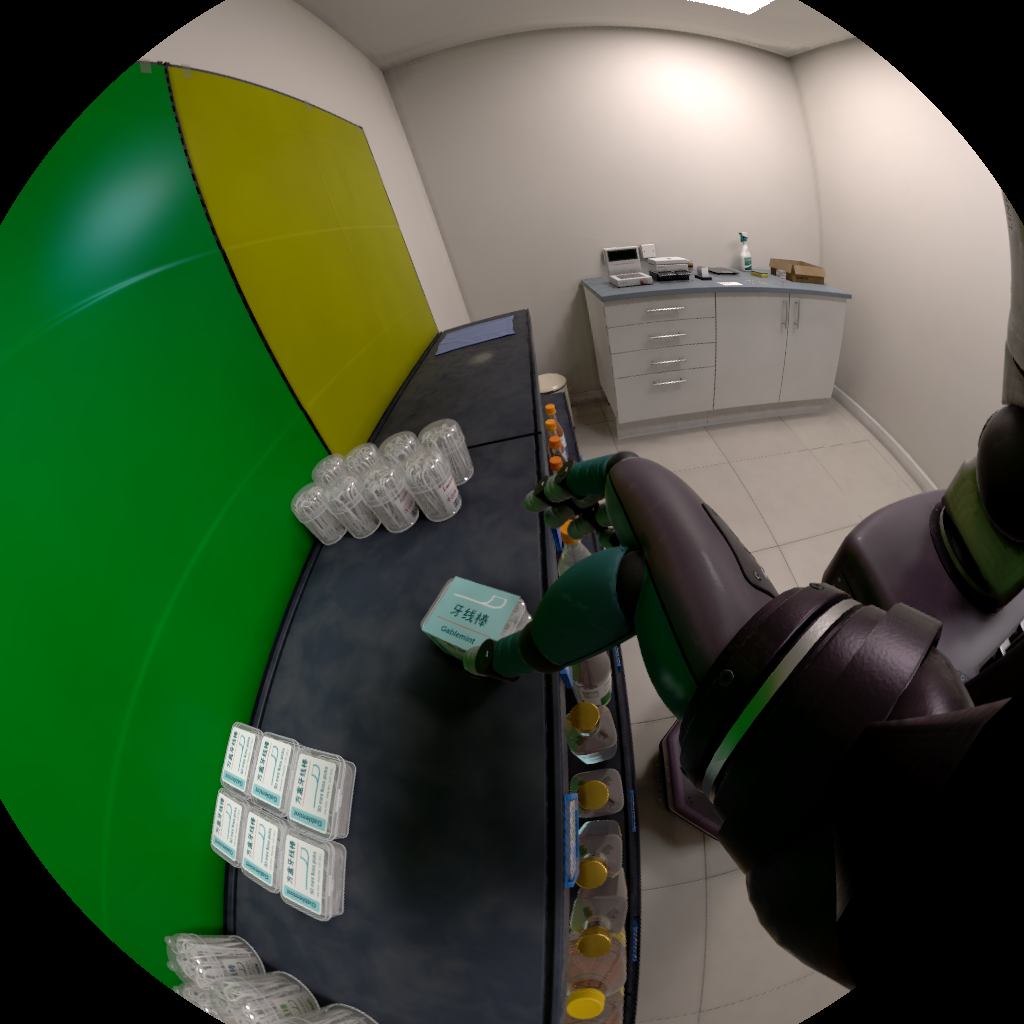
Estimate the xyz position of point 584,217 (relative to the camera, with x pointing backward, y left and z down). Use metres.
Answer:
(-1.533, -0.423, -1.719)

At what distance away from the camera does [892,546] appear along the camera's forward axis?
0.18 metres

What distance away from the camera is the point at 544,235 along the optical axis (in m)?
1.63

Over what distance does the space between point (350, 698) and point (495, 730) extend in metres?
0.15

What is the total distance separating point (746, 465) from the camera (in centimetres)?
163.9

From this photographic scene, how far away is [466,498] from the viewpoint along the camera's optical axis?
0.46 metres

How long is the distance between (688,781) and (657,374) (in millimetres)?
1795

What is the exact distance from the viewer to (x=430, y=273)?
1.37m

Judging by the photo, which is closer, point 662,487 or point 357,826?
point 662,487

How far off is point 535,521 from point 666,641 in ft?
1.07

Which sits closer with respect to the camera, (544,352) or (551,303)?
(551,303)

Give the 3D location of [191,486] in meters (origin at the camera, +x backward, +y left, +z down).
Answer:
(-0.278, 0.356, -0.028)

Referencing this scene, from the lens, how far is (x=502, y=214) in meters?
1.54

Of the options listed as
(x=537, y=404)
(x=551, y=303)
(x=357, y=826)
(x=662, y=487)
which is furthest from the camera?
(x=551, y=303)

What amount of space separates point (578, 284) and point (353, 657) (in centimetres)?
225.3

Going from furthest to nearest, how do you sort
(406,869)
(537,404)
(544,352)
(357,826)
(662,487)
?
(544,352)
(537,404)
(357,826)
(406,869)
(662,487)

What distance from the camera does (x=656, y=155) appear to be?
117.3 centimetres

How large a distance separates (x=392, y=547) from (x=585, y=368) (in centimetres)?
220.3

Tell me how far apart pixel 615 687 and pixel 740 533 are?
1180 millimetres

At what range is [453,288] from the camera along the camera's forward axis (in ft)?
5.72

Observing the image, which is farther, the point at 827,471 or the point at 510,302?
the point at 510,302

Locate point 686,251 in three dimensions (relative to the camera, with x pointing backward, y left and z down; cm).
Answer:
(-160.4, -109.3, -163.2)

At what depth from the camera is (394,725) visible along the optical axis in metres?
0.26
